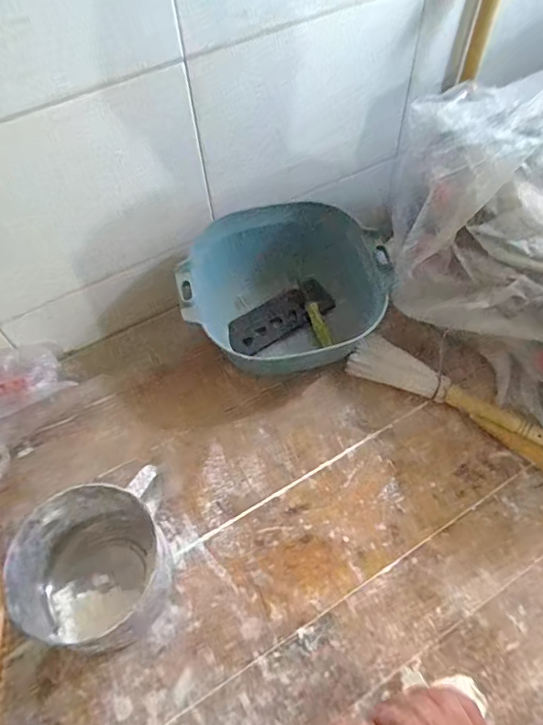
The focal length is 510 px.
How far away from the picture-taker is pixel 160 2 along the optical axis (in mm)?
504

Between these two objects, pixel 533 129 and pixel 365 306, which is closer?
pixel 533 129

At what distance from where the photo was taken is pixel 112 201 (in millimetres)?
644

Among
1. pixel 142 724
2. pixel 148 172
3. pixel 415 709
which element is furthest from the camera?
pixel 148 172

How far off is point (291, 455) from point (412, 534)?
16.4 cm

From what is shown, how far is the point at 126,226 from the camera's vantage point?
26.87 inches

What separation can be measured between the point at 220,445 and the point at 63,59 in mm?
447

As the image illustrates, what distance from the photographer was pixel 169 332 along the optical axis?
0.741 meters

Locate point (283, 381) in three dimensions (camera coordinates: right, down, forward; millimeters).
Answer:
(16, 25, 681)

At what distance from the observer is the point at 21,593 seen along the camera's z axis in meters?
0.490

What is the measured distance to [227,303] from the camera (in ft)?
2.329

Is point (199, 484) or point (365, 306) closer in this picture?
point (199, 484)

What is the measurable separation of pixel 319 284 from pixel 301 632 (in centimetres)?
45.0

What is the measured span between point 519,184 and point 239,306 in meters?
0.372

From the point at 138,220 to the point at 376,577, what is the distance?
527mm

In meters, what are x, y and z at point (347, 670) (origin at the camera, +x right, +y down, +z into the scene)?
(0.074, 0.302, 0.503)

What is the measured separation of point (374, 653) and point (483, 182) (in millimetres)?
498

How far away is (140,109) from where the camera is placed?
57.1 centimetres

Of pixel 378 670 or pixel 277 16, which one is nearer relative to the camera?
pixel 378 670

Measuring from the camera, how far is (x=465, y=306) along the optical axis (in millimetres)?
550

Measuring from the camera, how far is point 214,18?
542mm

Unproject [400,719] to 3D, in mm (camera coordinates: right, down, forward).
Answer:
(104, 289, 415)

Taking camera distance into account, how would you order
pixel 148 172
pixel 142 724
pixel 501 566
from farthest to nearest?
1. pixel 148 172
2. pixel 501 566
3. pixel 142 724
